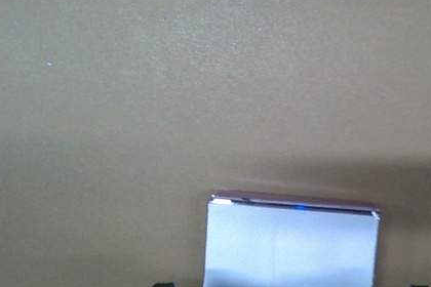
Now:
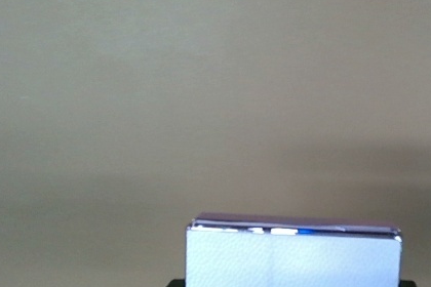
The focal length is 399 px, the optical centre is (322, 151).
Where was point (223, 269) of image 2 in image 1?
moved
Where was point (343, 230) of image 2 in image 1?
moved
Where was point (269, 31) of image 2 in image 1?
out of view
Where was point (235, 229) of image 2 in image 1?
moved
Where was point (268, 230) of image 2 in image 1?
moved
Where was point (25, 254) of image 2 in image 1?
out of view
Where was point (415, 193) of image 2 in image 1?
out of view
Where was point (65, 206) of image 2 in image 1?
[113, 285]
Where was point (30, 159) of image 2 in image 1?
[52, 187]
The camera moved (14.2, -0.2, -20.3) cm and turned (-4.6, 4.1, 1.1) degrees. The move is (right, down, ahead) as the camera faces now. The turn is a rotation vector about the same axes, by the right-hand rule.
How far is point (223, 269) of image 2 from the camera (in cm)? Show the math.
In image 1: it moved, so can't triangulate
Depth ≈ 13.8 cm
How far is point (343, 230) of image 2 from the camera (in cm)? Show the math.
In image 1: it moved, so can't triangulate
Depth ≈ 14.1 cm
